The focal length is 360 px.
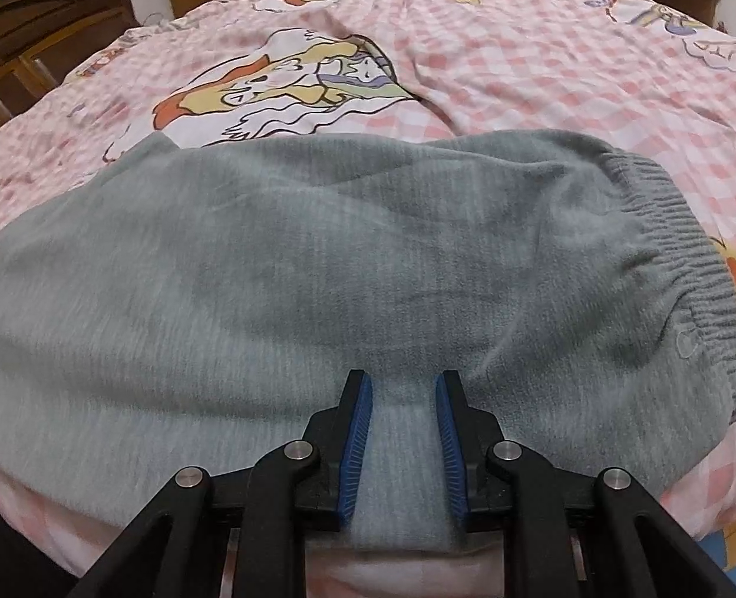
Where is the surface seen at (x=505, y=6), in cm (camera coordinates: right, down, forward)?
(19.6, -44.8, 39.1)

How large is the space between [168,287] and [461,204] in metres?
0.116

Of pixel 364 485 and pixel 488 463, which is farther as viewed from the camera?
pixel 364 485

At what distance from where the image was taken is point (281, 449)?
0.271ft

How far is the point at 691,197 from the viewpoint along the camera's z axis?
12.2cm

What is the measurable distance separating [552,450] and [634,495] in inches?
1.47

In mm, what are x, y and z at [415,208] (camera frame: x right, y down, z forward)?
(17, -32, 125)

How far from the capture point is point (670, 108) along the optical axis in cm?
19.6

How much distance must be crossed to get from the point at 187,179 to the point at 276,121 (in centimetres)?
8.2

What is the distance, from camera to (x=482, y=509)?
0.065 meters

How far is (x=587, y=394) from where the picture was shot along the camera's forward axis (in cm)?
9.6

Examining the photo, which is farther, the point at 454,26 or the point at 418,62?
the point at 454,26

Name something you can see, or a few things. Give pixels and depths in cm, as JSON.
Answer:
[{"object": "pants", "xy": [299, 270], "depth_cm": 12.4}]

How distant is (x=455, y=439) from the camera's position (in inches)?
3.39

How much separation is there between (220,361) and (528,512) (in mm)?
101

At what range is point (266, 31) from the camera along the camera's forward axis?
1.198ft

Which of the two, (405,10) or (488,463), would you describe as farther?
(405,10)

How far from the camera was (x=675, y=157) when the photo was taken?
14.0 centimetres
